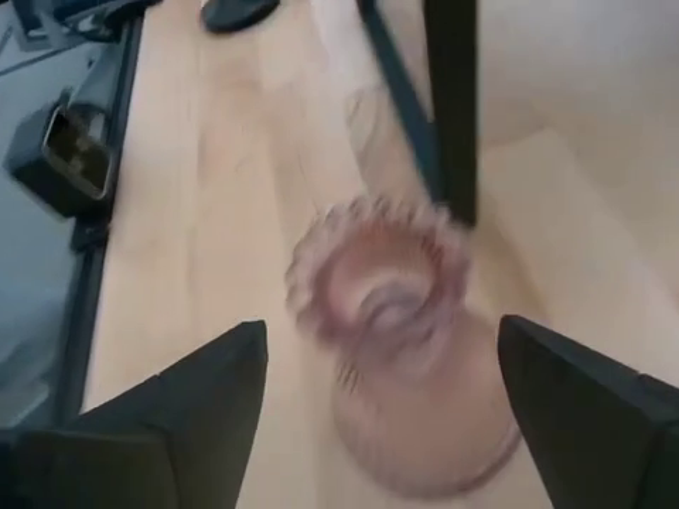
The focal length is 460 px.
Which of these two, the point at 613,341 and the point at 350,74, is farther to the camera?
the point at 350,74

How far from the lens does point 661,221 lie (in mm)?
175

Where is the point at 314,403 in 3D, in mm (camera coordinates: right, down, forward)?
(-9, 57, 176)

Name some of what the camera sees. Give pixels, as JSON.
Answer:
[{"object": "pink cup", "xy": [391, 347]}]

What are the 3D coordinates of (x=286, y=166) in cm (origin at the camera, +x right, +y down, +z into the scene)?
(-2.9, -4.8, 25.3)

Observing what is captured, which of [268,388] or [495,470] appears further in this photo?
[268,388]

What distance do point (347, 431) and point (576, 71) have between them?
20.6 cm

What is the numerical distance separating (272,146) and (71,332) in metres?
0.145

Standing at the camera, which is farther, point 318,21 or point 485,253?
point 318,21

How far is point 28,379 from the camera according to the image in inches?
27.58

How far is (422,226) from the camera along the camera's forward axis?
116 millimetres

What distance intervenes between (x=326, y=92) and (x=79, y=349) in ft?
0.641

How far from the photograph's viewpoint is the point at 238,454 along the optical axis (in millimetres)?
84

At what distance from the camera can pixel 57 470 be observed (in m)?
0.038

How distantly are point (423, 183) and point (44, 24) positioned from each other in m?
2.057

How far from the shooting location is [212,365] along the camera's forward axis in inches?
2.99

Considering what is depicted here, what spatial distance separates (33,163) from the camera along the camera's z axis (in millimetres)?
246

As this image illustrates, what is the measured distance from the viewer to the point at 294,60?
0.308m
